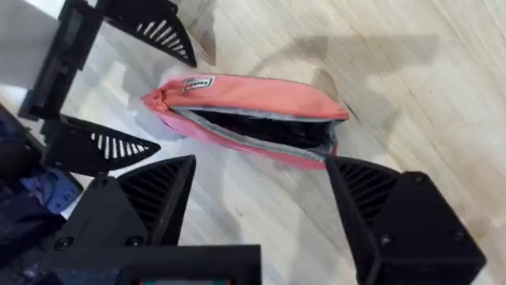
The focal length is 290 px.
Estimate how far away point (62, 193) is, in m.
0.445
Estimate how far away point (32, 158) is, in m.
0.426
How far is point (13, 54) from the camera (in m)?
0.179
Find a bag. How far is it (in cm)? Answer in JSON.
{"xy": [281, 105], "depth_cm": 28.4}
